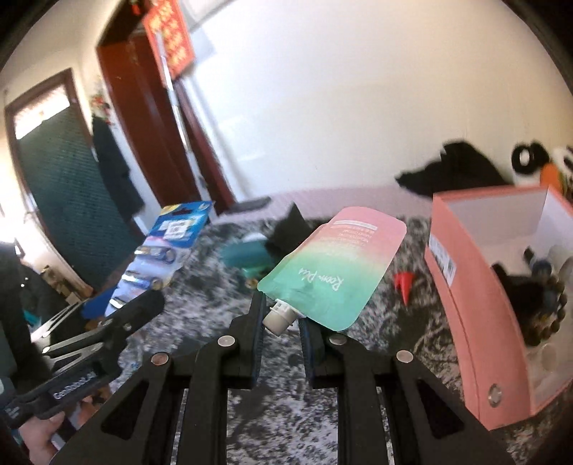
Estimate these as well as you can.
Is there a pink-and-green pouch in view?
Yes.
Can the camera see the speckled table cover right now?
Yes.
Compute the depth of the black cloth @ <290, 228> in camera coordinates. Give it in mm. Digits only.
428
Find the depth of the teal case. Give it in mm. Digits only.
435
